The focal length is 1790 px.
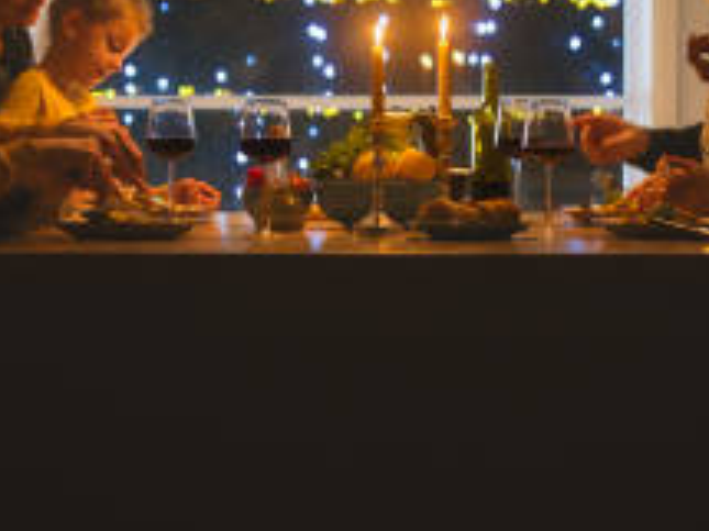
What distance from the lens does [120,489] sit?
2659 mm

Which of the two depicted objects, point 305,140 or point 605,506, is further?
point 305,140

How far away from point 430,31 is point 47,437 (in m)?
3.01

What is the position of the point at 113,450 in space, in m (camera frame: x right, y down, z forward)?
(-0.35, 0.27, 2.65)

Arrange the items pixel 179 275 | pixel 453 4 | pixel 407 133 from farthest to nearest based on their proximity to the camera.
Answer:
pixel 453 4 > pixel 407 133 > pixel 179 275

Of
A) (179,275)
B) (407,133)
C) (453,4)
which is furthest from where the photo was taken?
(453,4)

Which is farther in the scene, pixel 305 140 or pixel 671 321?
pixel 305 140

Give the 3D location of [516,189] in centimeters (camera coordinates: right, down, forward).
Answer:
(28, -13, 312)

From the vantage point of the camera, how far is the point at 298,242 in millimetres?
2732

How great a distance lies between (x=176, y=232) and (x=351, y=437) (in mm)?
410

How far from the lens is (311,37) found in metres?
5.44

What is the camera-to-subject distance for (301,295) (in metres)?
2.61

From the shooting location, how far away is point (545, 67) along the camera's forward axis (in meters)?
5.41

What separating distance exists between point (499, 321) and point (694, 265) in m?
0.29

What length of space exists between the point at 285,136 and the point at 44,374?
23.2 inches

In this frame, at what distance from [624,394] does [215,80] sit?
3.06 m

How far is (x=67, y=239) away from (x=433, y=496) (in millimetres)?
680

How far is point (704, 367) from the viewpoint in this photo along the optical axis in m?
2.62

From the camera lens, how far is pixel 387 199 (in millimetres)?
2918

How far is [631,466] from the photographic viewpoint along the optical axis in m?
2.65

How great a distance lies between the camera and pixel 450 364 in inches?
104

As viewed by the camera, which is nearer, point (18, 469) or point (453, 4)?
point (18, 469)

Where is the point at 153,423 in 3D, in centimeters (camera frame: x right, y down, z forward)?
(-29, 23, 265)
